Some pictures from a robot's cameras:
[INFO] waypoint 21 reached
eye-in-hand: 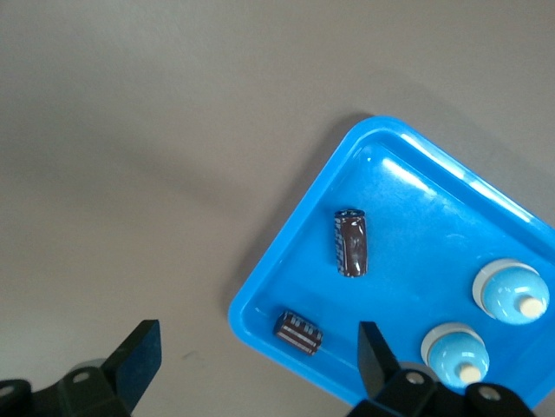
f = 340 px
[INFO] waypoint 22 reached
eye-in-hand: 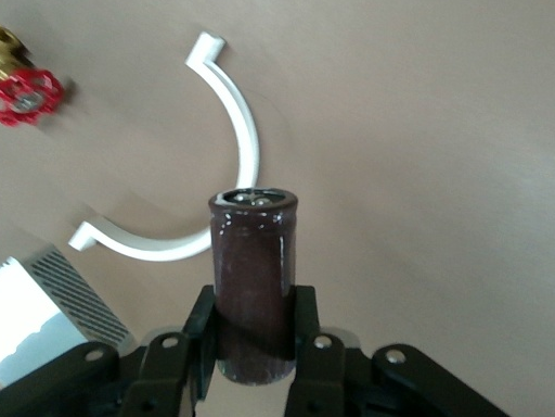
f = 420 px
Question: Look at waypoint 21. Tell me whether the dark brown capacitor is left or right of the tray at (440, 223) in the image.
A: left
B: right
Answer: A

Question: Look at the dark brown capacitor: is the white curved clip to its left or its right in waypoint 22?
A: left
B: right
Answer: A

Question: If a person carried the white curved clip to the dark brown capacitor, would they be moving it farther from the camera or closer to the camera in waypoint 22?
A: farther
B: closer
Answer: B

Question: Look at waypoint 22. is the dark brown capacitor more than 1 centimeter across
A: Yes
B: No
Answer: A

